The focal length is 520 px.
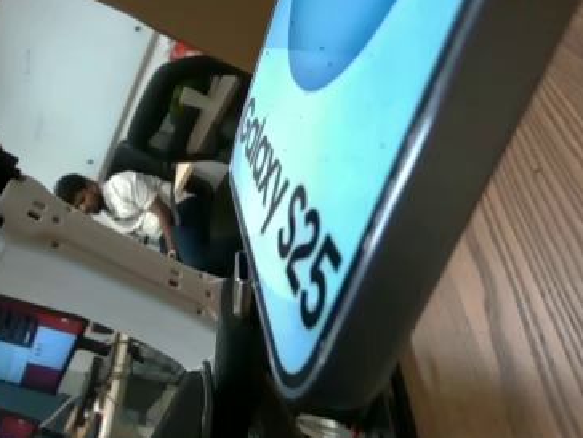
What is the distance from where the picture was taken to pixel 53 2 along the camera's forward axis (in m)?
2.486

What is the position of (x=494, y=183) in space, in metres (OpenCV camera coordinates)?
(0.164, -0.029, 0.446)

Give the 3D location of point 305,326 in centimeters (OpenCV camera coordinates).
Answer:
(0.1, 1.0, 4.9)

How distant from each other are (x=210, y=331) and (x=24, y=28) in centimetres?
276.7

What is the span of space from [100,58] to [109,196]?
0.807 meters

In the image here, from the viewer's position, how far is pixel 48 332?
1532 millimetres

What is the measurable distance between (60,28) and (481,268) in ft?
8.979

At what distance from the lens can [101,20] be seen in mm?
2577

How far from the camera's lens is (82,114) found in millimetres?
2867

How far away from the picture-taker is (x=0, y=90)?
8.883ft

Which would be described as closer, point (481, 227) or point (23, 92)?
point (481, 227)

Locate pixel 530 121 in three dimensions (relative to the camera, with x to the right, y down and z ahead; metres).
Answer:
(0.187, -0.078, 0.432)

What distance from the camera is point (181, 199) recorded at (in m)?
2.830

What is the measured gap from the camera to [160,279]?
0.358m

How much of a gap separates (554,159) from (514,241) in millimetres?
65

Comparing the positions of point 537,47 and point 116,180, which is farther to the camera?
point 116,180

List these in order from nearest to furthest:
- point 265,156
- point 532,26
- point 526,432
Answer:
point 532,26, point 265,156, point 526,432

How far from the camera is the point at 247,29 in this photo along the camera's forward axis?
2.574ft

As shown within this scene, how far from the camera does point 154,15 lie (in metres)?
0.748

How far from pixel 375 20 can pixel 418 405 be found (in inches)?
17.13

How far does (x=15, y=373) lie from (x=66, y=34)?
1785 millimetres

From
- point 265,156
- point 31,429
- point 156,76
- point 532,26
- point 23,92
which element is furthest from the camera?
point 23,92
